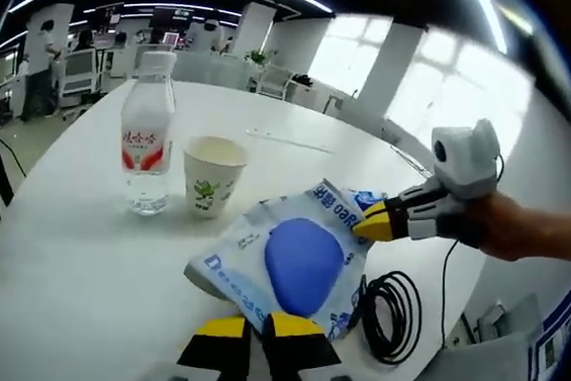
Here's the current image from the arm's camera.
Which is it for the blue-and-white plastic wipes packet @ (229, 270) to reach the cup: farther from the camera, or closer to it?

Farther.

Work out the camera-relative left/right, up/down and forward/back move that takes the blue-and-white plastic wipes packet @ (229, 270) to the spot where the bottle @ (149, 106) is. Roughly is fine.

8 cm to the left, then 13 cm up, then 2 cm forward.

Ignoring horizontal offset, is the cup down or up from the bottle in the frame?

Down.

